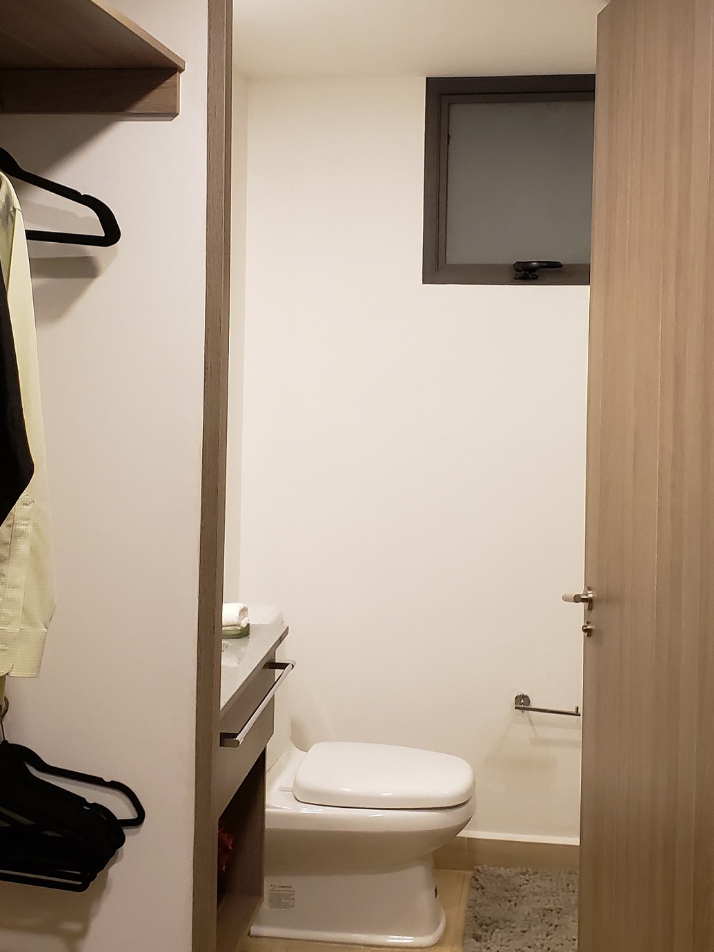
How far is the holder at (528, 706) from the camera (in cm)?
340.8
